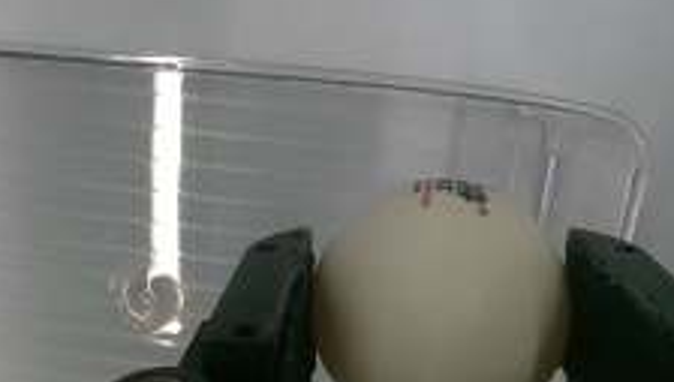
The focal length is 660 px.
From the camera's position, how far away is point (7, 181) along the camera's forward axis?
228mm

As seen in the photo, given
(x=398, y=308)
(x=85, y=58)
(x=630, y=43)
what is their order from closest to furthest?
(x=398, y=308) → (x=630, y=43) → (x=85, y=58)

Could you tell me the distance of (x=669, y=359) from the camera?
2.45 inches

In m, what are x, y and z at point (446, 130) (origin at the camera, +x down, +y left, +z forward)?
(-0.019, -0.035, 0.206)

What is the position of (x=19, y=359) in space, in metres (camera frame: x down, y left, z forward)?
(0.062, 0.116, 0.244)

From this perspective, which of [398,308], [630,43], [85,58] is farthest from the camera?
[85,58]

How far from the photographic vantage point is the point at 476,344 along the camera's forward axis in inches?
2.94

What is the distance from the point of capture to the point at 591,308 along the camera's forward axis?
80 millimetres

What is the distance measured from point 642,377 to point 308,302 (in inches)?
1.65

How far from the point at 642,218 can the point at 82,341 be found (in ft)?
0.653

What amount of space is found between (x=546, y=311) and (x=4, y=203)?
0.205m

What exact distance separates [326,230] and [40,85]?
10.2 cm

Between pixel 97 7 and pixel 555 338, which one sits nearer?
pixel 555 338

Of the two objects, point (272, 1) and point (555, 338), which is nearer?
point (555, 338)

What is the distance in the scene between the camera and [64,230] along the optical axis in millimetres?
229

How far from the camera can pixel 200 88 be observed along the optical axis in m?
0.213

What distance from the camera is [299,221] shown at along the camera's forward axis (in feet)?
0.717

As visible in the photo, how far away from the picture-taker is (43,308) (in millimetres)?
237

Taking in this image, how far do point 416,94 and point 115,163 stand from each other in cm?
10.1

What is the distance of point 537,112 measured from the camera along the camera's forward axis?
20.3cm

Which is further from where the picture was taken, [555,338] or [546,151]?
[546,151]

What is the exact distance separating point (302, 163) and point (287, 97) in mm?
21

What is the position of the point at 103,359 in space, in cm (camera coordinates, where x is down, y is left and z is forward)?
(6.1, 8.4, 23.9)
